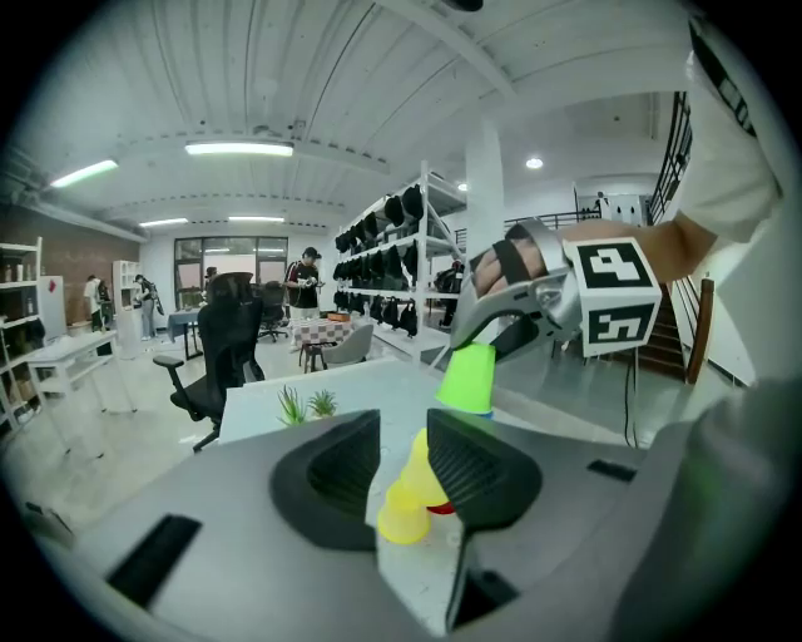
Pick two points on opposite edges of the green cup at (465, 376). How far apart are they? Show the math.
True size ≈ 5.6 cm
Opposite edges: (444, 373), (493, 380)
Size in the image = sqrt((493 - 444)^2 + (380 - 373)^2) = 49 px
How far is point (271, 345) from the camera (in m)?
3.113
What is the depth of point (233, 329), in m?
0.808
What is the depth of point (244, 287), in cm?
84.1
